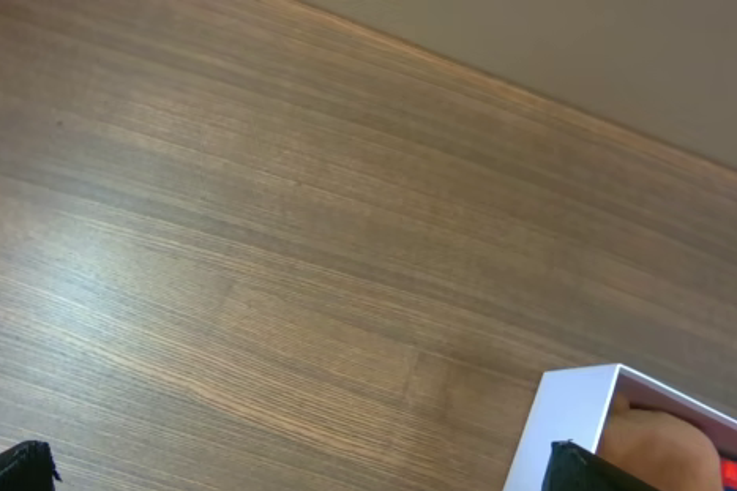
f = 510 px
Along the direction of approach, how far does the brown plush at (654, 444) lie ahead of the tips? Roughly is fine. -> 0.19 meters ahead.
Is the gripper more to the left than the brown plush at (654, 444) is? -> Yes.
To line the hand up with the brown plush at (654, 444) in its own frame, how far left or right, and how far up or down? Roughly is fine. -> Shift 0.24 meters right and 0.18 meters down.
